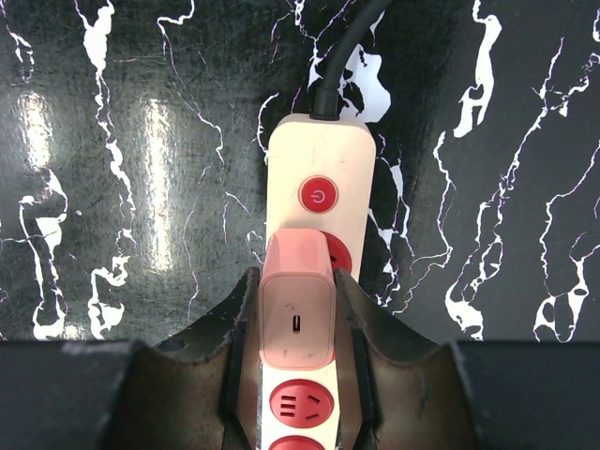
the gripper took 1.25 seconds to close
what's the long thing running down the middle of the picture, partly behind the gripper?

it's a power strip.

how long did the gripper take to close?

1.25 seconds

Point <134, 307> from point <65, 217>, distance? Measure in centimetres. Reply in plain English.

Measured in 3D, the distance from point <134, 307> to point <65, 217> is 6.6 centimeters.

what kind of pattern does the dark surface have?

white marble-like veins

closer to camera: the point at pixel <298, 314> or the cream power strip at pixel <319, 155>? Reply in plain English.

From the camera's viewpoint, the closer of the point at pixel <298, 314> and the cream power strip at pixel <319, 155> is the point at pixel <298, 314>.

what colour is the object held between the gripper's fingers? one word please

pink

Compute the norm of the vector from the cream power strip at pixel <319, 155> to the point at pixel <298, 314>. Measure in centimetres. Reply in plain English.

As the crow flies, the cream power strip at pixel <319, 155> to the point at pixel <298, 314> is 6.6 centimeters.

